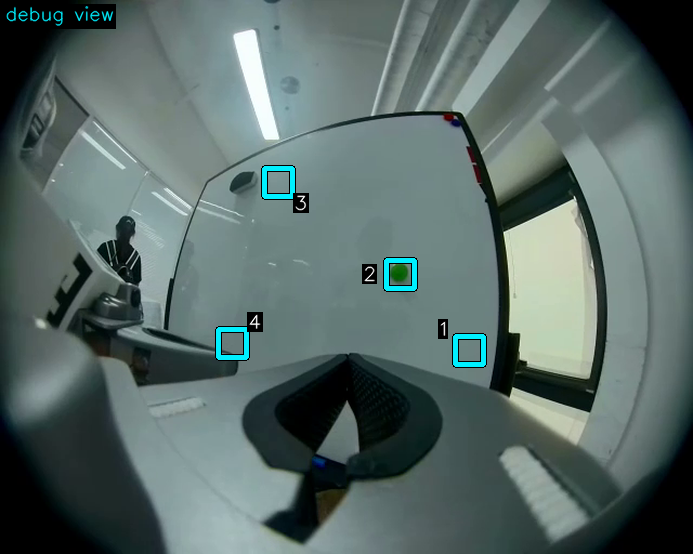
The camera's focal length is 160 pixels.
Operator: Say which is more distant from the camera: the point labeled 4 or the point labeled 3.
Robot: The point labeled 3 is further.
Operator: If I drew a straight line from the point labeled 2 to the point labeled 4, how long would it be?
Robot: 45.5 cm
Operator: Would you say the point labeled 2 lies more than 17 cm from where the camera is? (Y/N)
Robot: Y.
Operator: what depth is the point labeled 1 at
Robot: Looks like 21.3 cm.
